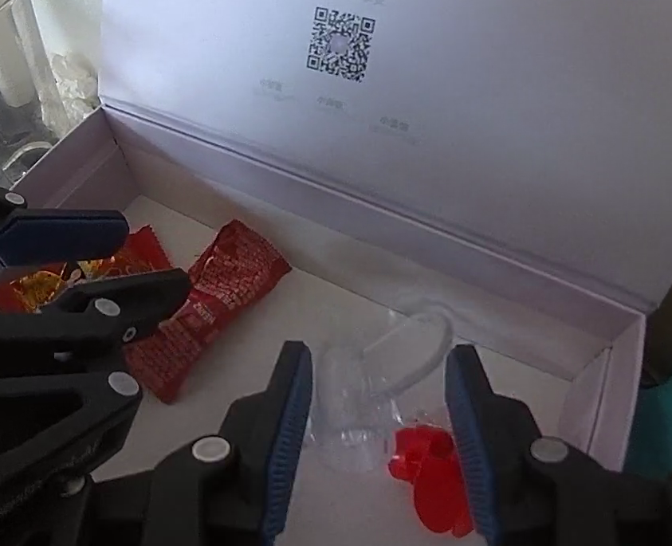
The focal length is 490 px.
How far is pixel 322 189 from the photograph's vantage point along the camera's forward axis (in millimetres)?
154

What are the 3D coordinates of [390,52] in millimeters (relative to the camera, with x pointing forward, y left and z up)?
(122, -14, 59)

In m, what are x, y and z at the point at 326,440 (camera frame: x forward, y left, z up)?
(0.164, 0.004, -0.058)

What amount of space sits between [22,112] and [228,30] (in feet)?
0.415

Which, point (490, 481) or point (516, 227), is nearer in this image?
point (490, 481)

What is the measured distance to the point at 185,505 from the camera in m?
0.068

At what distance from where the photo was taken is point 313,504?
0.152 m

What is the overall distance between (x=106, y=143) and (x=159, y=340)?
0.092 meters

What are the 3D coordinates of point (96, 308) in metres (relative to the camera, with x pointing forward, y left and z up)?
(0.113, 0.060, -0.010)

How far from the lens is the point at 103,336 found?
4.10 inches

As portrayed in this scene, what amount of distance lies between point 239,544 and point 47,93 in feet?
0.758

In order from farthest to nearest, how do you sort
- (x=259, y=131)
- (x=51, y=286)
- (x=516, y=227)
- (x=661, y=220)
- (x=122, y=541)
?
(x=51, y=286) > (x=259, y=131) > (x=516, y=227) > (x=661, y=220) > (x=122, y=541)

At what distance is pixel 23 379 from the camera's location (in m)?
0.078

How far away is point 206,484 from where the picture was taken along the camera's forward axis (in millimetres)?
74

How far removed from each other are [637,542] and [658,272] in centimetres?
8.2

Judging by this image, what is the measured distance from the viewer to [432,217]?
142 millimetres

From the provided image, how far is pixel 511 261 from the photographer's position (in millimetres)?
136

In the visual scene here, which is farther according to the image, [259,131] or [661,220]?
[259,131]

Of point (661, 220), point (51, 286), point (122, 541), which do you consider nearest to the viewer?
point (122, 541)

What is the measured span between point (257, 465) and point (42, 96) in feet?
0.711

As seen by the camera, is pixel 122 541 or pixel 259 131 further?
pixel 259 131

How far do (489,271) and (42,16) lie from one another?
26.8 centimetres

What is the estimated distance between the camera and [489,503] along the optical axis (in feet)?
0.236
